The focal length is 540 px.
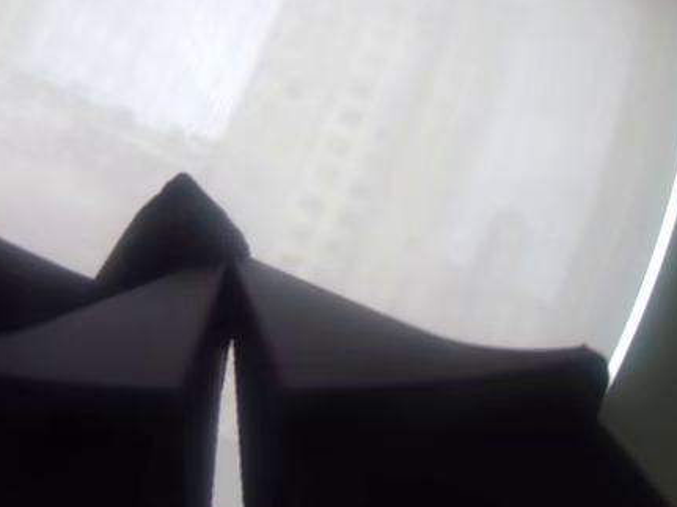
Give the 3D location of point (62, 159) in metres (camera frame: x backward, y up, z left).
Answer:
(-0.585, 0.105, 0.333)

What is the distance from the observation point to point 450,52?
647 mm

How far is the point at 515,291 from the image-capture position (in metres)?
0.720

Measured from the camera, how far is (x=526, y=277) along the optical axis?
72.0 cm

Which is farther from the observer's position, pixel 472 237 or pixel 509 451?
pixel 472 237

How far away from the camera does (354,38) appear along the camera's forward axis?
0.622 m

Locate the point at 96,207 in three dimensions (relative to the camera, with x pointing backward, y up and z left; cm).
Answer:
(-60.3, 4.8, 28.9)

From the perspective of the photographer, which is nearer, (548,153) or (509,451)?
(509,451)

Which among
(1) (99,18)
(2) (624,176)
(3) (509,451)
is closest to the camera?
(3) (509,451)

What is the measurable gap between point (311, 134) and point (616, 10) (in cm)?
51.2

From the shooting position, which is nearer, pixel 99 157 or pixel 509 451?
pixel 509 451

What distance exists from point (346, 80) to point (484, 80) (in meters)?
0.187

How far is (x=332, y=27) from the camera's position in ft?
2.016

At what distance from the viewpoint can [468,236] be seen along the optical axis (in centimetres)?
69.2

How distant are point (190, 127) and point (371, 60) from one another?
23.6 cm

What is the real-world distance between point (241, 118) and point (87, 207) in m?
0.218

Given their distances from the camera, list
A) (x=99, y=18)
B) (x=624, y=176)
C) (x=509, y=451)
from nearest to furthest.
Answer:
1. (x=509, y=451)
2. (x=99, y=18)
3. (x=624, y=176)

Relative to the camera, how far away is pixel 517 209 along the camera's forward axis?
0.699 meters

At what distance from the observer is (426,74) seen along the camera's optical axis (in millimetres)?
646

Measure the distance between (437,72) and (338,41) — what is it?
0.133 metres

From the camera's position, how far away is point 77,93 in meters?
0.575

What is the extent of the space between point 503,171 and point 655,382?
0.409 meters

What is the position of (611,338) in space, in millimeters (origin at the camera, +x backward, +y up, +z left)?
(-769, -153, -431)
